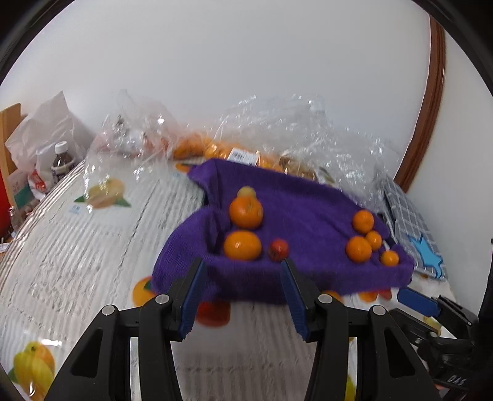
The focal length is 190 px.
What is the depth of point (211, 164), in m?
0.275
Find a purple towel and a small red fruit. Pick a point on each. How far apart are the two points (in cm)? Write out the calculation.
Purple towel: pixel (296, 197), depth ≈ 33.7 cm
Small red fruit: pixel (278, 250), depth ≈ 19.0 cm
Gap in the image plane ≈ 9.0 cm
Depth gap = 33.7 - 19.0 = 14.7 cm
Total distance = √(gap in the image plane² + depth gap²) = √(9.0² + 14.7²) = 17.2 cm
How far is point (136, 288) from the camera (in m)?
0.134
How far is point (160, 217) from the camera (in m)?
0.211
